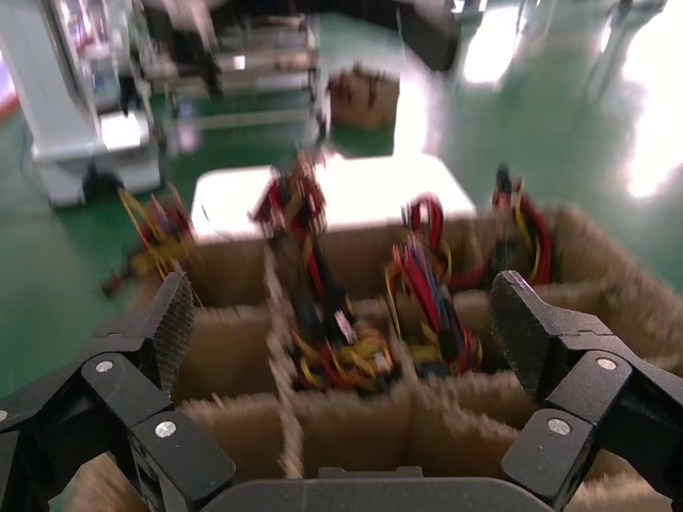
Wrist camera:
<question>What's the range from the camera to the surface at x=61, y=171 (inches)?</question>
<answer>I'd estimate 90in.</answer>
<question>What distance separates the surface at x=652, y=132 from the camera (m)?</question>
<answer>Around 3.03m.</answer>
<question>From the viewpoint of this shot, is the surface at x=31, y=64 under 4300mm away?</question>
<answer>yes</answer>
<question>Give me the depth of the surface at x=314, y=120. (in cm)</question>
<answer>Estimated at 323cm.</answer>
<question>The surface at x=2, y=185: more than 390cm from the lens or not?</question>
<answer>no</answer>
